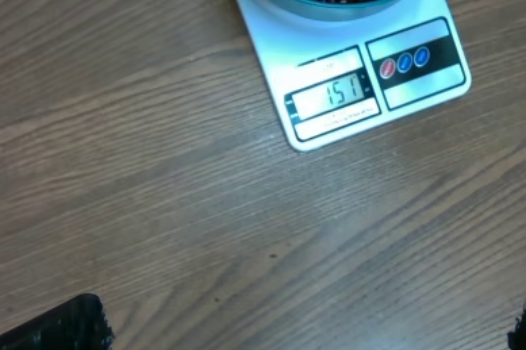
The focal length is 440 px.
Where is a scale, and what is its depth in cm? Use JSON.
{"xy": [357, 72], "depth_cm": 33.5}
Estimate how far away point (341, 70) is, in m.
0.334
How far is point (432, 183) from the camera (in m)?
0.351
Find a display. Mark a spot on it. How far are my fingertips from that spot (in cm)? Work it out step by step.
Where the fingertips would meet: at (317, 321), depth ≈ 9.5 cm
Display: at (334, 95), depth ≈ 33.4 cm
Ahead = object depth - fingertip depth = 33.4 - 9.5 = 23.9 cm
Right of the fingertips ≈ 1.1 cm
Down from the fingertips ≈ -8.8 cm
Straight-line distance = √(ahead² + right² + down²) = √(23.9² + 1.1² + (-8.8)²) = 25.5 cm
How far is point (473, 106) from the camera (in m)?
0.359
